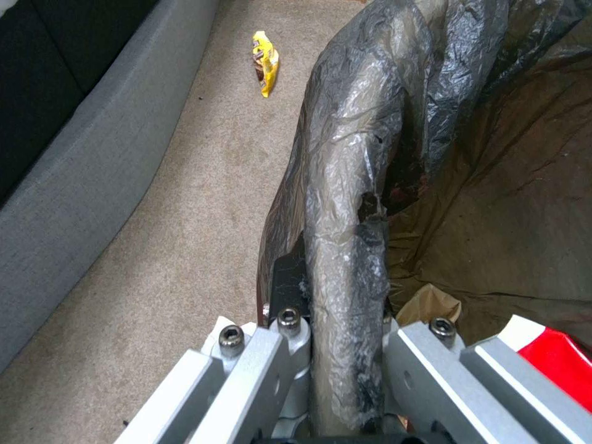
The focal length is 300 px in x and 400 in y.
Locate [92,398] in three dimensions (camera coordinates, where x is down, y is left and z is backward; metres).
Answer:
(0.206, 0.319, -0.473)

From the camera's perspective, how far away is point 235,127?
74.5cm

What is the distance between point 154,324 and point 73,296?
0.558ft

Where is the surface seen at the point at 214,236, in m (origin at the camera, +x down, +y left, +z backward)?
(0.017, 0.160, -0.600)

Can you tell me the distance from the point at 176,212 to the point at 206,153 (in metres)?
0.136

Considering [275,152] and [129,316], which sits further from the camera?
[275,152]

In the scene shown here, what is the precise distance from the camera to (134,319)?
530 millimetres

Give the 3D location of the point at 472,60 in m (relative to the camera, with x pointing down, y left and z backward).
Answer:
(-0.051, -0.073, -0.124)

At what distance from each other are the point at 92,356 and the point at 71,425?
0.260 feet

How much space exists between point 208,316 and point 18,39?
1.313 ft

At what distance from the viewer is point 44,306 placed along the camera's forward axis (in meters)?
0.521

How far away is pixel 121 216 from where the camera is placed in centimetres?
61.2

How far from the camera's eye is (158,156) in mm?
692

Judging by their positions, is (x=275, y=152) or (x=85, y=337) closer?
(x=85, y=337)

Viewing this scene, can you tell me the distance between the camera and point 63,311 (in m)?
0.542

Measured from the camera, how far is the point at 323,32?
0.921 metres

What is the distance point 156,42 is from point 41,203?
333 millimetres

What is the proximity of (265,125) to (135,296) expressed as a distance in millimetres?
406

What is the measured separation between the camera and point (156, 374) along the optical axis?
0.485 metres

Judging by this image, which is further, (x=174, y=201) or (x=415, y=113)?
(x=174, y=201)

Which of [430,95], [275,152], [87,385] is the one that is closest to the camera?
[430,95]

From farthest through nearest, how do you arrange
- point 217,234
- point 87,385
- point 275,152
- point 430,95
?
point 275,152, point 217,234, point 87,385, point 430,95

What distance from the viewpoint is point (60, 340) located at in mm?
517
